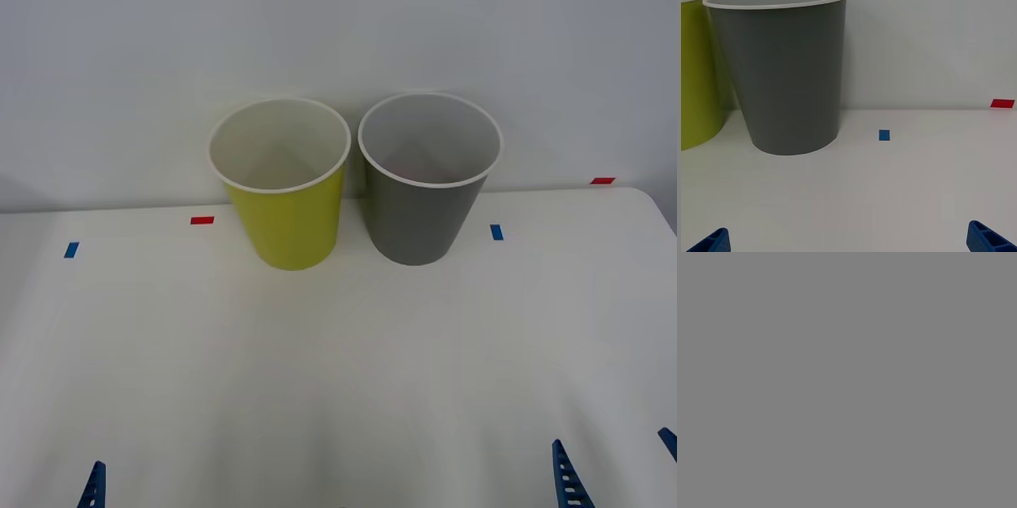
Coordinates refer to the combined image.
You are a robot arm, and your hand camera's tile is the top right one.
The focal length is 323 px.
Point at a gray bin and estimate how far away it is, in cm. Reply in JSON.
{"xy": [789, 76], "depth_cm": 43.7}
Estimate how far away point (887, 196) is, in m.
0.430
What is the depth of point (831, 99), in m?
0.501
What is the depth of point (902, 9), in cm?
55.7
